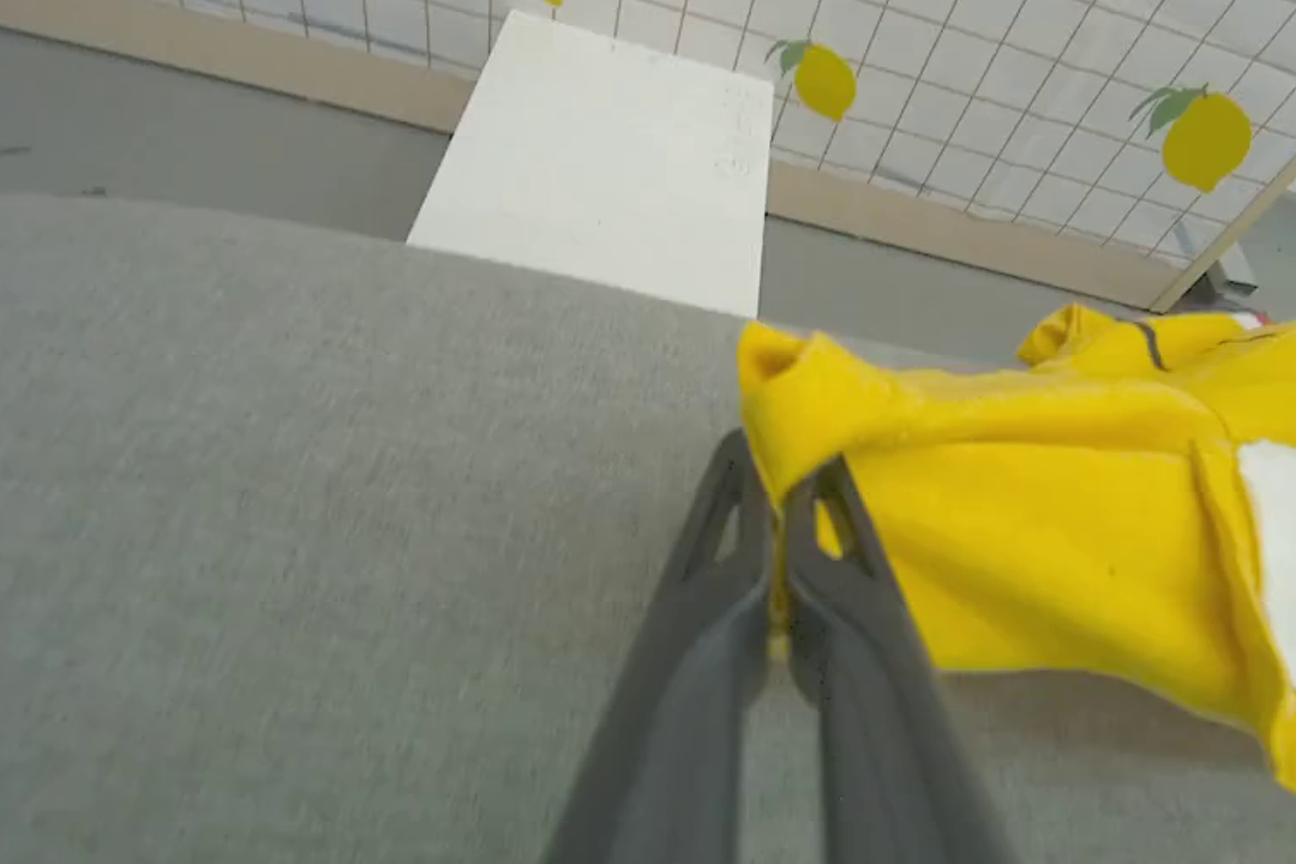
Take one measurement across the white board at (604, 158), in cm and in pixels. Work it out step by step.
True span: about 22.2 cm
Endpoints: (458, 127), (764, 193)
Span in the image = sqrt((764 - 458)^2 + (193 - 127)^2) = 313 px
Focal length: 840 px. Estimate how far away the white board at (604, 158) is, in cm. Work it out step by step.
Distance = focal length * true span / span in the image = 840 * 22.2 / 313 = 59.6 cm
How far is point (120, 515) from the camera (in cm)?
17.2
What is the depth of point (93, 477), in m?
0.176
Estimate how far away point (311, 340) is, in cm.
21.2
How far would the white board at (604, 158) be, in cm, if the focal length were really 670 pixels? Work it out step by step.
Distance = focal length * true span / span in the image = 670 * 22.2 / 313 = 47.5 cm
